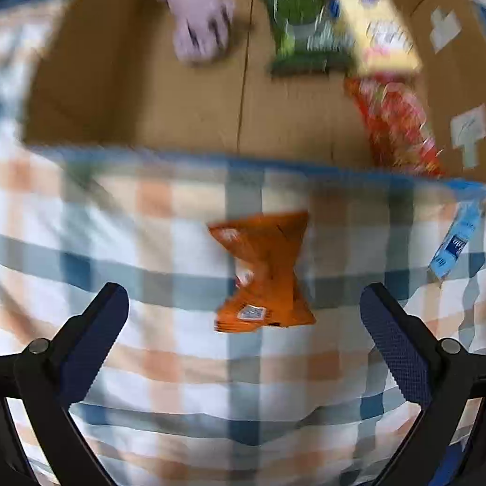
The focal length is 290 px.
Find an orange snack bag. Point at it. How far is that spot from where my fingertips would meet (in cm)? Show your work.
Where the fingertips would meet: pixel (241, 276), depth ≈ 13.1 cm
Orange snack bag: pixel (264, 242), depth ≈ 19.7 cm
Forward = object depth - fingertip depth = 19.7 - 13.1 = 6.6 cm
Right of the fingertips ≈ 1.6 cm
Down from the fingertips ≈ -0.6 cm
Total distance = √(forward² + right² + down²) = √(6.6² + 1.6² + (-0.6)²) = 6.8 cm
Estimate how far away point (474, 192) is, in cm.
15.6
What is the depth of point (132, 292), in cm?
21.5
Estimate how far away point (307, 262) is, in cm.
23.0
